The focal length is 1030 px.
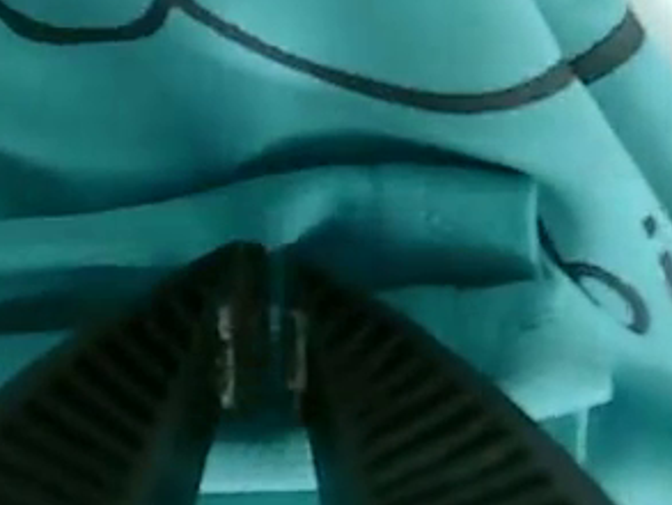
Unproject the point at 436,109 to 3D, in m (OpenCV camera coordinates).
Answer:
(0.012, -0.017, 0.122)

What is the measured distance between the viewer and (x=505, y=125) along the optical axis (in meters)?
0.122

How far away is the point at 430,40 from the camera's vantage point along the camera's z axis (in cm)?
11.7

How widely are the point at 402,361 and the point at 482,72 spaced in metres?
0.035

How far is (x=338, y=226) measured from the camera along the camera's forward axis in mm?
130

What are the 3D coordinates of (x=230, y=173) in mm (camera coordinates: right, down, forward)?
(-14, -10, 132)

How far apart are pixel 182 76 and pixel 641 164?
0.059m

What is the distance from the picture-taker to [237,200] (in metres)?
0.131

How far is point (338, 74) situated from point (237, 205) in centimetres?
2.2

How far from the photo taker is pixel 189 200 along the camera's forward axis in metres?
0.132

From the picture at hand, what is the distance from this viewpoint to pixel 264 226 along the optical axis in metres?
0.130

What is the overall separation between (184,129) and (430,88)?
32 mm

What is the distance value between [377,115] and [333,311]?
24 millimetres

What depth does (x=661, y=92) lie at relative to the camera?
0.425ft

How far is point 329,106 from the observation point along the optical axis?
12.4 cm

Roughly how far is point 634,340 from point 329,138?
48 millimetres

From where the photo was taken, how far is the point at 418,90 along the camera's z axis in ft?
0.396

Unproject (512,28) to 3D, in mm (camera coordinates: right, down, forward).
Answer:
(20, -25, 116)
